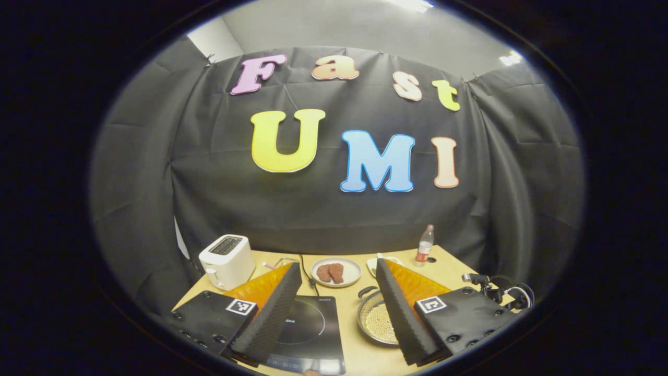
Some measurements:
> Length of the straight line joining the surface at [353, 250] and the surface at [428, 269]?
It's about 403 mm.
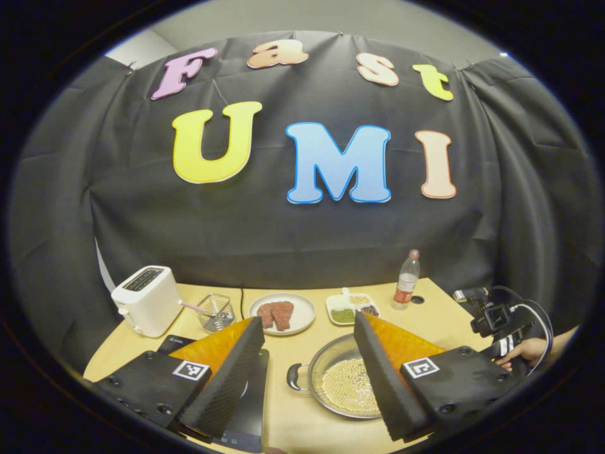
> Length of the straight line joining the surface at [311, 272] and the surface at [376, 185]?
It's about 435 mm.
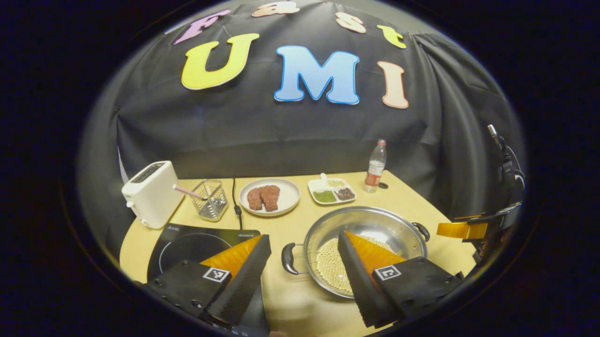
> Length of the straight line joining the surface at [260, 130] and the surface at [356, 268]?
It's about 592 mm.
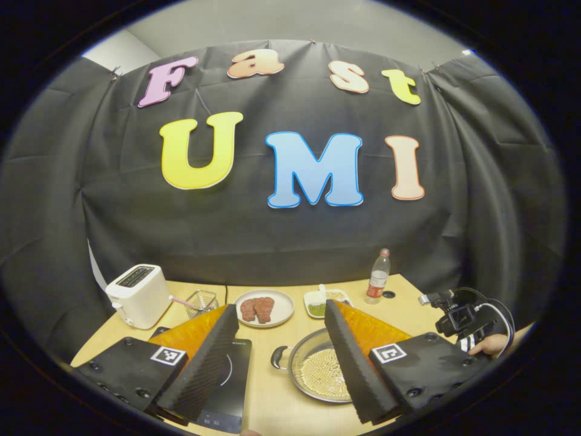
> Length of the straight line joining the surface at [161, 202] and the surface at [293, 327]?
It's about 717 mm.
